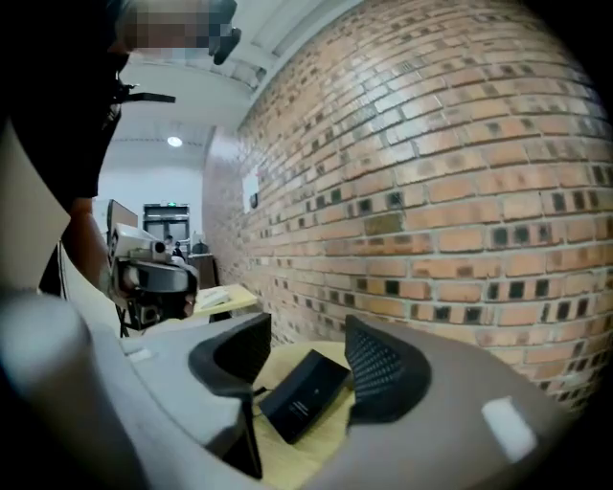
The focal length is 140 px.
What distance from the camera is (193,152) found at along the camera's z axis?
4508 mm

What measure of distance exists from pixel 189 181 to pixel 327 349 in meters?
6.987

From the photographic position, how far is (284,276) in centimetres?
77.0

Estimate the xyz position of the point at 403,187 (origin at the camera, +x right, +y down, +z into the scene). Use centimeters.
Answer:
(25.7, -15.4, 32.9)

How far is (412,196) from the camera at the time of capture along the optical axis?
1.039 feet

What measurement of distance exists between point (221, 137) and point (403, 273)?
10.729 ft

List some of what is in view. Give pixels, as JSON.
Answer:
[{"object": "phone", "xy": [302, 396]}]

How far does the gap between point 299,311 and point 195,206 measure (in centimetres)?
627.6

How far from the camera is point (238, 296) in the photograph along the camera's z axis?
102.1cm

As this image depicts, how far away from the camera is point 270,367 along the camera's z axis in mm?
369

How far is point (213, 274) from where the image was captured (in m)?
2.480

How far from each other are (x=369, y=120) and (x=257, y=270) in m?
1.082

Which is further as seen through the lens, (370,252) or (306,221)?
(306,221)

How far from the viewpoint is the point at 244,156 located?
1.138m

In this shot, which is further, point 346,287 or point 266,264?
point 266,264

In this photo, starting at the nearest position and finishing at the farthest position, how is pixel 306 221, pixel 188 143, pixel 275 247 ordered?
pixel 306 221 → pixel 275 247 → pixel 188 143

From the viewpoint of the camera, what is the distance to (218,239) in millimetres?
2149

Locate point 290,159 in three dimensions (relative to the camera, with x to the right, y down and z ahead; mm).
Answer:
(-84, -429, 660)
